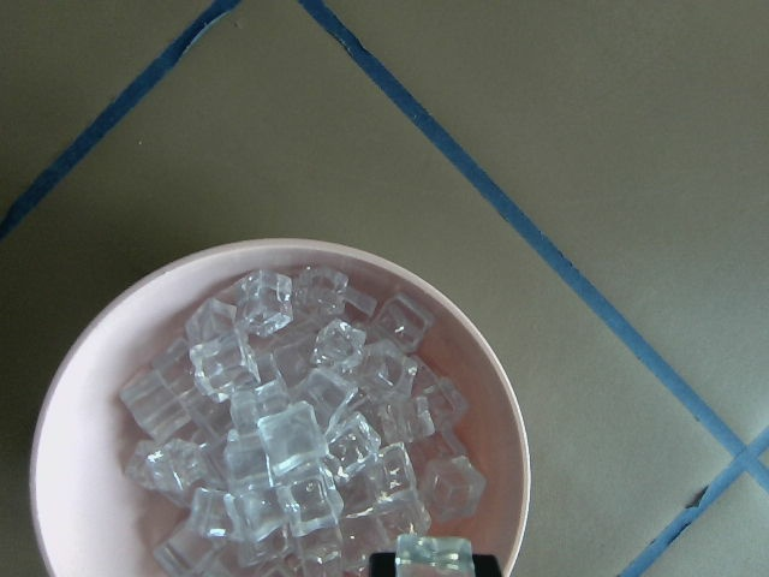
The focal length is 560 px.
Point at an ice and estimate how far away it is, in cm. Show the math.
Position in the image: (452, 486)
Opposite edges: (421, 494), (485, 481)
Size in pixels = sqrt((485 - 421)**2 + (494 - 481)**2) = 65 px
Actual size ~ 3.2 cm
Distance from the camera = focal length * actual size / size in pixels = 560 * 3.2 / 65 = 27.6 cm
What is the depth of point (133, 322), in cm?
23.9
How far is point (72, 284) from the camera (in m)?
0.310
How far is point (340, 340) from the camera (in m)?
0.265
